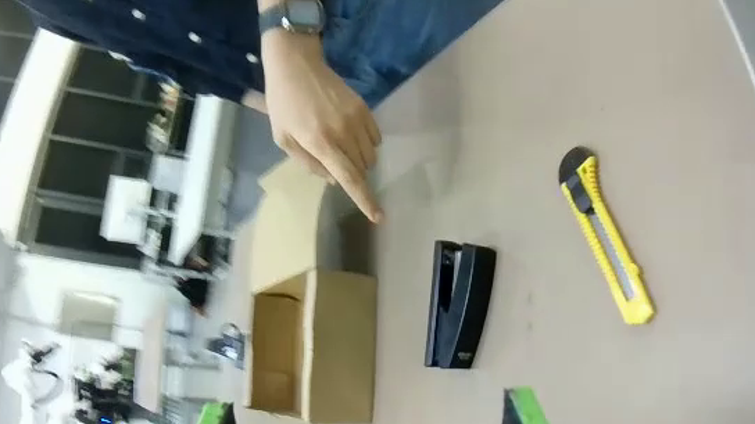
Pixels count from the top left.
Operator: would the stapler near (460, 304) be more than 3.1 cm across
Robot: yes
Operator: Compute the real length of the stapler near (460, 304). Answer in centimetres.
Robot: about 10.9 cm
Operator: How far away does the knife near (608, 239) sit from the point where this was shot in centimetres?
Robot: about 32.6 cm
Operator: How far does the stapler near (460, 304) lie from the point of view of this shot in centimetres?
Robot: about 42.6 cm
